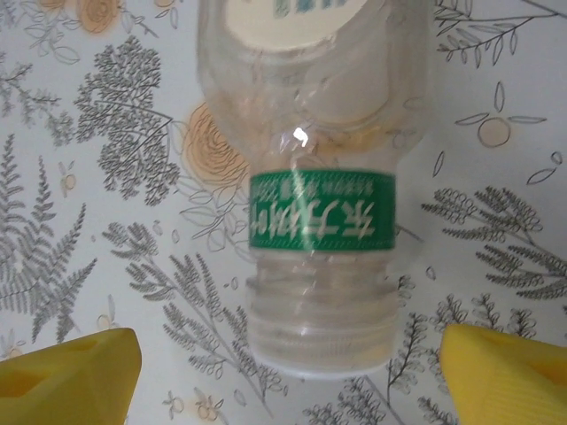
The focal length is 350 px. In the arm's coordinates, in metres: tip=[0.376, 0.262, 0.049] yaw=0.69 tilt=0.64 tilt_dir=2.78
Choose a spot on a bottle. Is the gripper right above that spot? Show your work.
Bottle: pixel (320, 201)
Going straight down, the gripper lands at: (290, 344)
Error right in the image: about 0.014 m
Error up in the image: about 0.037 m
Image right, in the arm's axes = (cos(yaw), sin(yaw)) = (cos(0.69), sin(0.69)) = (0.771, 0.637)
Image up, in the arm's axes = (-sin(yaw), cos(yaw)) = (-0.637, 0.771)
Move = error right * image right + error up * image up = 0.014 * (0.771, 0.637) + 0.037 * (-0.637, 0.771) = (-0.013, 0.037) m
Goal = tip + move = (0.376, 0.262) + (-0.013, 0.037) = (0.363, 0.299) m
Length of the move = sqrt((-0.013)^2 + 0.037^2) = 0.039 m
Lined up (within 0.02 m)? 0.039 >= 0.02, so no
